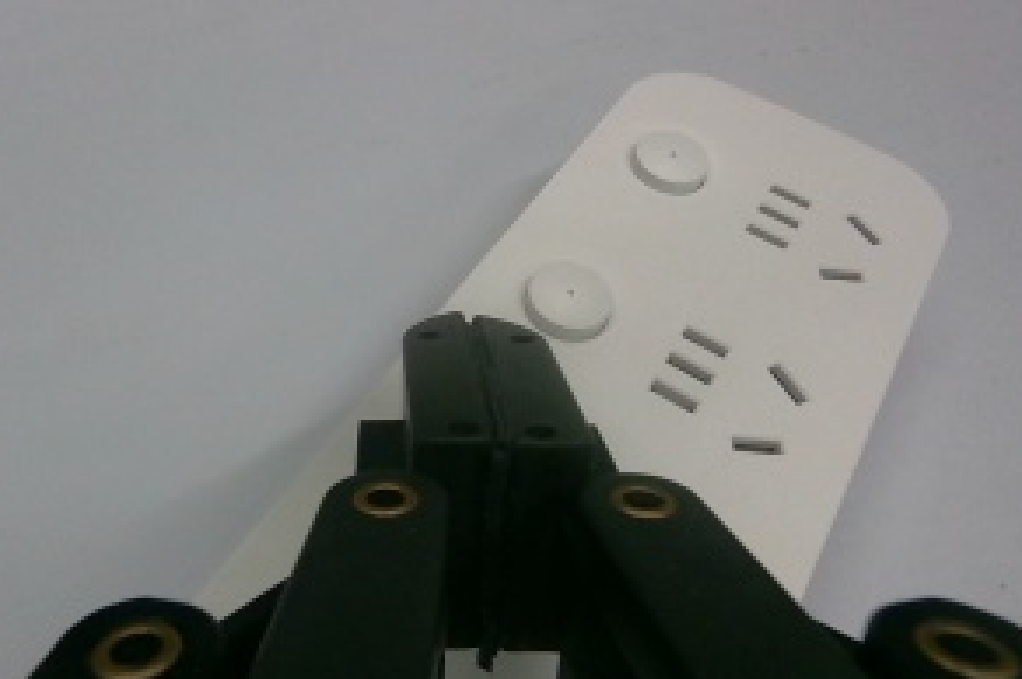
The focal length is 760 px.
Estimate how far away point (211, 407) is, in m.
0.151
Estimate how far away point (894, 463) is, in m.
0.153
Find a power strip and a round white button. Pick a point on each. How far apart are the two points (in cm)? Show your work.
Power strip: pixel (715, 260), depth ≈ 13.6 cm
Round white button: pixel (568, 302), depth ≈ 12.8 cm
Gap in the image plane ≈ 3.0 cm
Depth gap = 13.6 − 12.8 = 0.8 cm
Total distance = √(gap in the image plane² + depth gap²) = √(3.0² + 0.8²) = 3.1 cm
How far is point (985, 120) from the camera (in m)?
0.211
